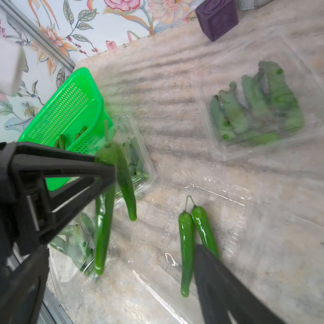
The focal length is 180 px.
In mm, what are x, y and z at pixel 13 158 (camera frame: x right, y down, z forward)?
(-97, -2, 101)

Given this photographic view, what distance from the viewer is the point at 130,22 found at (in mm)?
526

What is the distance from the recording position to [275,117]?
0.936 feet

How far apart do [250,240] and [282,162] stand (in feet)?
0.365

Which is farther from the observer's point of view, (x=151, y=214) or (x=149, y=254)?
(x=151, y=214)

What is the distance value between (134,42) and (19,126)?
0.538m

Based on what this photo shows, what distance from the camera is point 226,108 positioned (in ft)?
1.055

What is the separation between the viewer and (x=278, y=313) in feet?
0.814

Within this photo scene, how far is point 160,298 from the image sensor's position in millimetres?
296

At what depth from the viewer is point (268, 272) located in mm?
263

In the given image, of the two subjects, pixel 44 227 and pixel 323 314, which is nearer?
pixel 44 227

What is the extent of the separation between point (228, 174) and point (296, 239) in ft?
0.347

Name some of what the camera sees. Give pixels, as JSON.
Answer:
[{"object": "open clear container", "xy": [218, 213]}]

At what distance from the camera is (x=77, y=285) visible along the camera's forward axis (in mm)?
361

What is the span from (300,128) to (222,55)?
20.6 cm

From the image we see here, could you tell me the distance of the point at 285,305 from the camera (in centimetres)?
24.9

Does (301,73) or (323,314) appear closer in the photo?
(323,314)

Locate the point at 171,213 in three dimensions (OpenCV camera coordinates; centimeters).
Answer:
(1.2, 8.4, 33.8)
